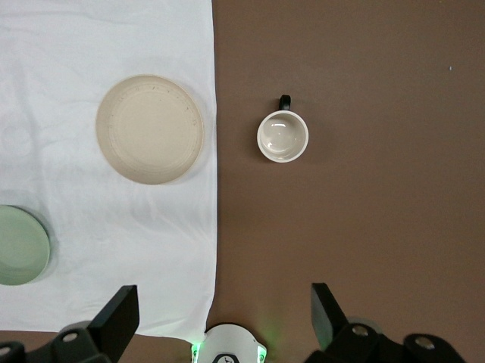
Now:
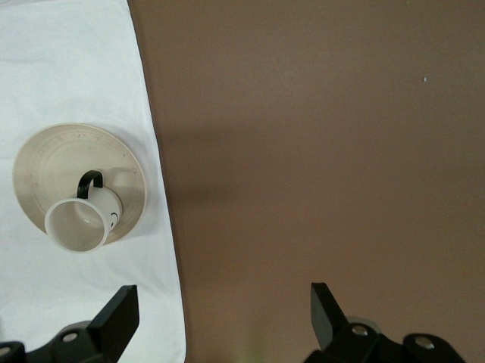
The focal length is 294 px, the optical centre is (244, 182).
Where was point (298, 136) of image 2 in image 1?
[336, 107]
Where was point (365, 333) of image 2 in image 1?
on the gripper
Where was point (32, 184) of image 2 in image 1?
[109, 126]
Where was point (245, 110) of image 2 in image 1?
[293, 80]
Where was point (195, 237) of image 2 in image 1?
[237, 188]
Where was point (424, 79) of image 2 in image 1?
[450, 68]
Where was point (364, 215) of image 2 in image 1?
[387, 184]
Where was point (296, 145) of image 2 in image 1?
[333, 115]
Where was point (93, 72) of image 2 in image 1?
[173, 37]
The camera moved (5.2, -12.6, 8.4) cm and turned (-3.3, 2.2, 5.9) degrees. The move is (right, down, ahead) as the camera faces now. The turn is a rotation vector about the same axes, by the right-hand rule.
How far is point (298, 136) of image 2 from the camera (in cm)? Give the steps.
Same point in image 1: (336, 107)
Lens distortion: small
Corrected for the turn = (336, 107) rotated by (3.3, -2.2, -5.9) degrees = (316, 81)
Shift in y = 81 − 136 = -55 px
Pixels from centre = 81 − 182 = -101 px
Depth = (focal length × move down − pixels from centre × move ahead) ÷ shift = (294 × (-12.6) − (-101) × 8.4) ÷ (-55) = (-3704.4 − (-848.4)) ÷ (-55) = -2856 ÷ (-55) = 51.9 cm
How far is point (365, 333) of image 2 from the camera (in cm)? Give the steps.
Same point in image 1: it moves with the camera, so can't triangulate
Depth ≈ 10.1 cm
